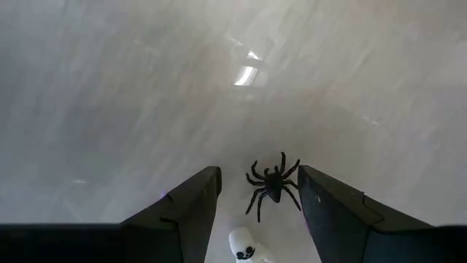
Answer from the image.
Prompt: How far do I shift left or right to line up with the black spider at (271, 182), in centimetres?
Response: Right: 0.5 centimeters

